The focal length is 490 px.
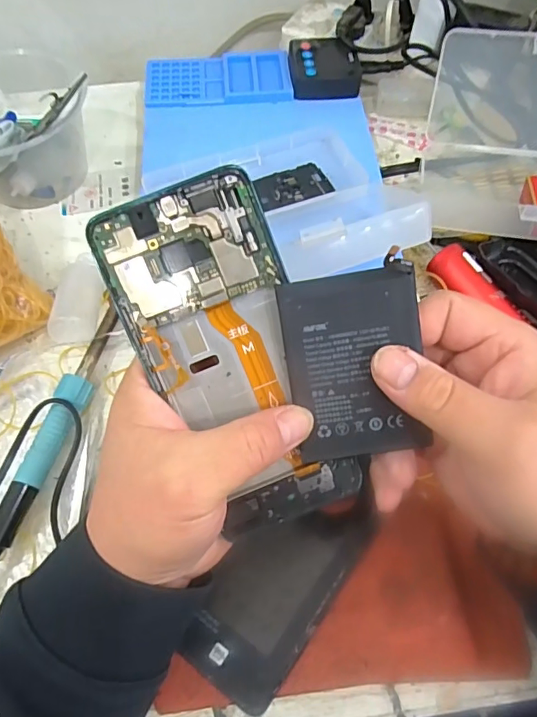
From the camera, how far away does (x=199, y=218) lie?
214mm

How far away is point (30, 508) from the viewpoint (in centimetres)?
33.3

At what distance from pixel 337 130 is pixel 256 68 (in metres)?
0.120

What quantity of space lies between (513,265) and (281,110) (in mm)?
271

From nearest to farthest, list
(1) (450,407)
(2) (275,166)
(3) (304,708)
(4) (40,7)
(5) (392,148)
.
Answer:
1. (1) (450,407)
2. (3) (304,708)
3. (2) (275,166)
4. (5) (392,148)
5. (4) (40,7)

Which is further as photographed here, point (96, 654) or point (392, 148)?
point (392, 148)

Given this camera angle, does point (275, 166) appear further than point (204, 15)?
No

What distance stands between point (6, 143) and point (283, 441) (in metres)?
0.357

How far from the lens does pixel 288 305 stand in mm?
218

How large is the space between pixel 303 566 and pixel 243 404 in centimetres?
12.5

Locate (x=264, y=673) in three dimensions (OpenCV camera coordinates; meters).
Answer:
(-0.002, 0.173, 0.273)

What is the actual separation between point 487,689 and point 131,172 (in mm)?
512

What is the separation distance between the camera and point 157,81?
0.509m

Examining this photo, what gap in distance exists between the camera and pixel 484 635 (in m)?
0.293

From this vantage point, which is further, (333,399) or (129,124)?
(129,124)

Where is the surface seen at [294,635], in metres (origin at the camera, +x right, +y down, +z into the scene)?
(0.015, 0.157, 0.280)

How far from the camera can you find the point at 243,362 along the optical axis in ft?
0.755

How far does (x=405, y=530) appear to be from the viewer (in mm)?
302

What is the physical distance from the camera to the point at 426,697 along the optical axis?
293 mm

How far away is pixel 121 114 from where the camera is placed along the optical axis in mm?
537

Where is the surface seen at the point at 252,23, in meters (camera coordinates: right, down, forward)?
(-0.021, -0.422, 0.624)

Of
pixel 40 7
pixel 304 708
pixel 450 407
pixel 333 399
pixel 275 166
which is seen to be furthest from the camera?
pixel 40 7

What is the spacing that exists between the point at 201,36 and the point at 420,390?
61.0 cm
